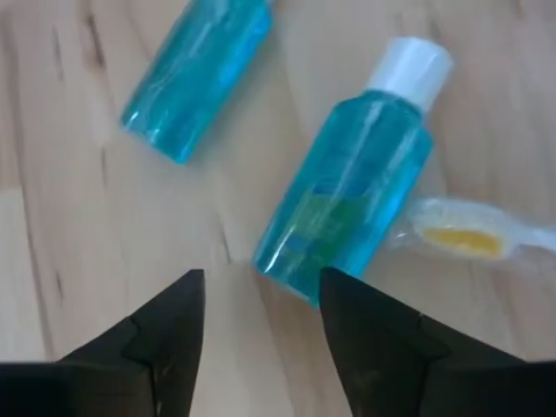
<question>Is the white cap at pixel x=412, y=71 or the teal bottle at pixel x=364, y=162 wider in reality?</question>
<answer>the teal bottle</answer>
<question>Tell me the move, in the camera's own directions (left/right, up/down, forward/back), that brings the white cap at pixel x=412, y=71 to where the teal bottle at pixel x=364, y=162 is.</question>
<answer>1.7 cm to the left, 3.0 cm down and 0.3 cm back</answer>
